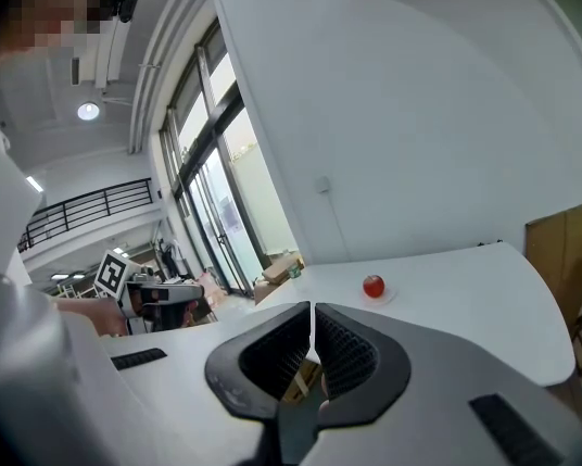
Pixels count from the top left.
Input: As seen in the photo, which lies farther from the camera: pixel (168,188) or pixel (442,289)?
A) pixel (168,188)
B) pixel (442,289)
Output: A
Input: please estimate depth for pixel (405,187)
A) 1303 millimeters
B) 325 millimeters
C) 651 millimeters
Output: C
Input: Report the depth value at pixel (428,128).
A) 493 millimeters
B) 125 millimeters
C) 248 millimeters
D) 63 millimeters
Output: A
Input: Of the two, pixel (166,211) and pixel (396,125), which one is farther back?
A) pixel (396,125)
B) pixel (166,211)
Output: B
